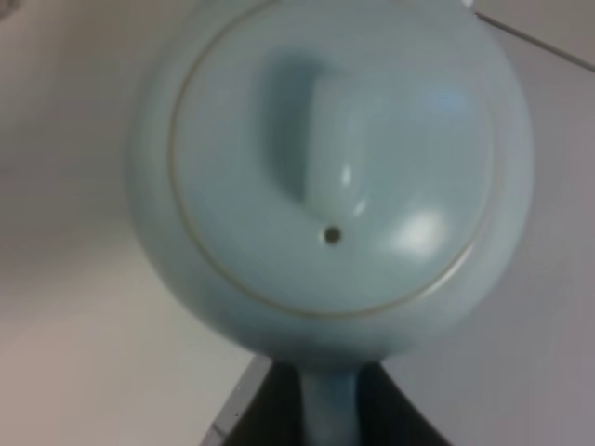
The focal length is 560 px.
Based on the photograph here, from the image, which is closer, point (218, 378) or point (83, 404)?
point (83, 404)

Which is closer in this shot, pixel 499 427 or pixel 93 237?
pixel 93 237

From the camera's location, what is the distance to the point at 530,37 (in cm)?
34.9

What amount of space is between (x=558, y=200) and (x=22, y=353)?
0.305 metres

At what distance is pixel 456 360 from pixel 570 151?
0.489 ft

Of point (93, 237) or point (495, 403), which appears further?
point (495, 403)

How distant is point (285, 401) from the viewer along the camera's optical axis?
9.6cm

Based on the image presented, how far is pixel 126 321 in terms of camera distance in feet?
0.782

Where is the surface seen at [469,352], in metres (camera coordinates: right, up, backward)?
(0.110, -0.083, -0.369)

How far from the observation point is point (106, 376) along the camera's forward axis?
0.250 m

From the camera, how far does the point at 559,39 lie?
0.341 m

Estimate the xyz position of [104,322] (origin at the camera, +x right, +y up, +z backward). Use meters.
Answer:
(-0.078, -0.040, -0.229)

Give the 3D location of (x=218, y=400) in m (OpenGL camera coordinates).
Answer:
(-0.048, -0.104, -0.337)

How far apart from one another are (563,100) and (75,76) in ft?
0.968

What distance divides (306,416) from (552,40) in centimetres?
31.6

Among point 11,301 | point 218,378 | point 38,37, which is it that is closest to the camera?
point 38,37

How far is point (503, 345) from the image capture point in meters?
0.363

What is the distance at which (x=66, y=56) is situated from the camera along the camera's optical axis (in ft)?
0.508

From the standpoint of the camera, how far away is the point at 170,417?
0.309 metres

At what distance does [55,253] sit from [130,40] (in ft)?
0.247

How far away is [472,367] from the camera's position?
0.369m

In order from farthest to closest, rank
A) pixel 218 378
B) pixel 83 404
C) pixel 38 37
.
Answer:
pixel 218 378 > pixel 83 404 > pixel 38 37
